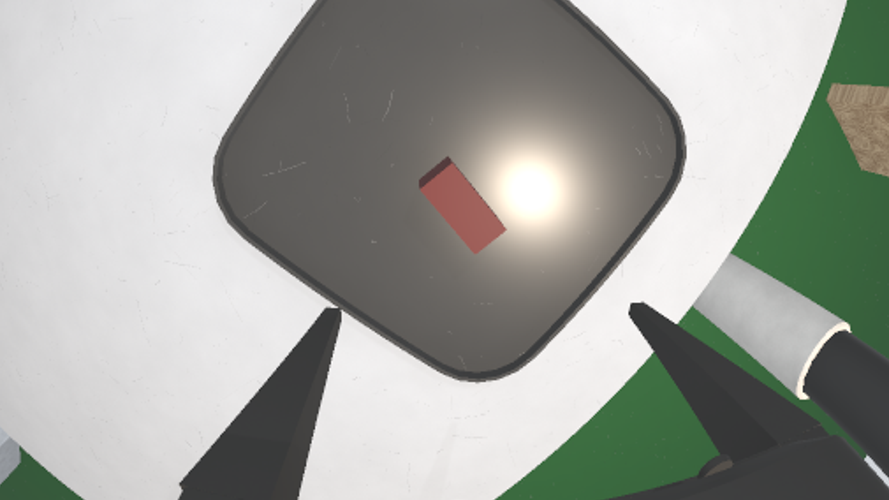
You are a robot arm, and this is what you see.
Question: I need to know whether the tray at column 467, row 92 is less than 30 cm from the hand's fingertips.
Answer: yes

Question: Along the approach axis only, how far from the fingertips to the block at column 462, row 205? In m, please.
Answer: It's 0.102 m.

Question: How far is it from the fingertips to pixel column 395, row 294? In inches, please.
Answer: Around 5.6 in, I'd say.

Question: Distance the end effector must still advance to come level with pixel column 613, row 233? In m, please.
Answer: Estimated 0.127 m.

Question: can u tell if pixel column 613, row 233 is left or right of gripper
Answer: Pixel column 613, row 233? right.

